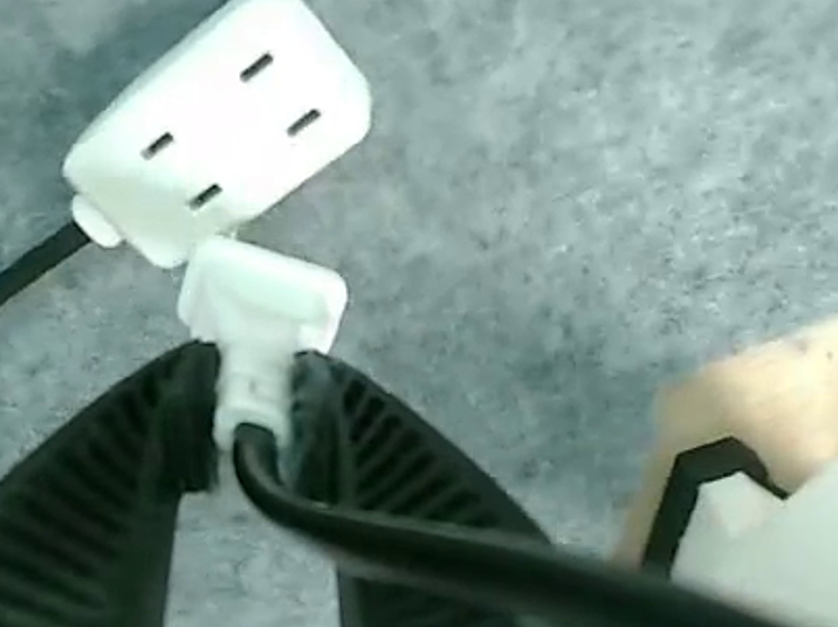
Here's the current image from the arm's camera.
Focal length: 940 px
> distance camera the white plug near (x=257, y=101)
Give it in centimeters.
Approximately 15.4 cm
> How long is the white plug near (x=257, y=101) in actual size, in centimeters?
Approximately 5.5 cm
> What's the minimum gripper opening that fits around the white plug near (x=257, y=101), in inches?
Approximately 1.2 in
